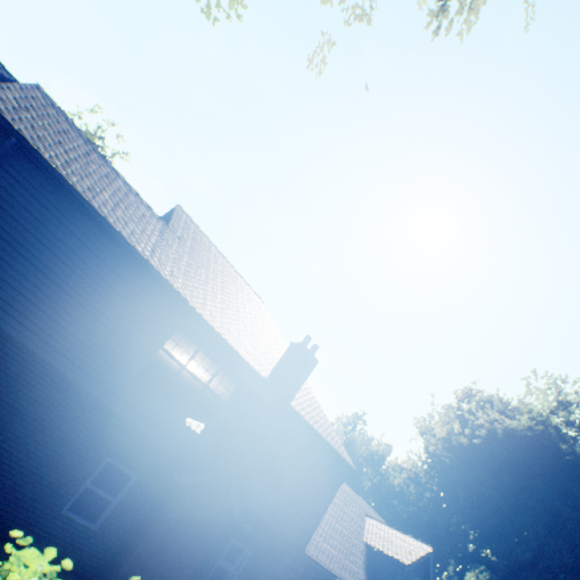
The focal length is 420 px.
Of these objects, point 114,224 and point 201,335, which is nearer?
point 114,224

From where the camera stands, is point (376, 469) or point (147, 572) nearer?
point (147, 572)

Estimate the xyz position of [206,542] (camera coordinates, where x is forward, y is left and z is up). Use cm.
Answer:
(1174, 241, -734)

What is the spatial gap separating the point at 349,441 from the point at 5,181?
65.5 metres

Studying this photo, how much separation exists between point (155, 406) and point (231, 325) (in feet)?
11.9

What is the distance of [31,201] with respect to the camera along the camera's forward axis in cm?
1041

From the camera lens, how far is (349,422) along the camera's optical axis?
6739 centimetres

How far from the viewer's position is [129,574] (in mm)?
10433

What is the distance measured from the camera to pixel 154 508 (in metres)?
11.4

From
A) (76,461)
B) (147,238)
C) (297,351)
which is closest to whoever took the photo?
(76,461)

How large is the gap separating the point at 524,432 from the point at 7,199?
4117 centimetres

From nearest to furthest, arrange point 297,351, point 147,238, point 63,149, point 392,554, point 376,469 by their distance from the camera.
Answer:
point 63,149, point 147,238, point 297,351, point 392,554, point 376,469

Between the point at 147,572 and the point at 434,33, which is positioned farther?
the point at 147,572

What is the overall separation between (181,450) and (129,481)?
5.06 ft

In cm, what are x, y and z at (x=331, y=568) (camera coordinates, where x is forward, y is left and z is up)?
(1509, -157, -1066)

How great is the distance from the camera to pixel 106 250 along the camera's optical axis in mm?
11312

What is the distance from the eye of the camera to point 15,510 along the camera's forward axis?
9662 millimetres

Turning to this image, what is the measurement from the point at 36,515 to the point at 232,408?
5584mm

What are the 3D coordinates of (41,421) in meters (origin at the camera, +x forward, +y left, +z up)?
(10.13, 5.86, -3.17)

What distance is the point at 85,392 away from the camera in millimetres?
10743

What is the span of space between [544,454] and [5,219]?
42972 millimetres

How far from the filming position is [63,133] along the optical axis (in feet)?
40.4

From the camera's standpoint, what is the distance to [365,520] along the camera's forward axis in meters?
21.6
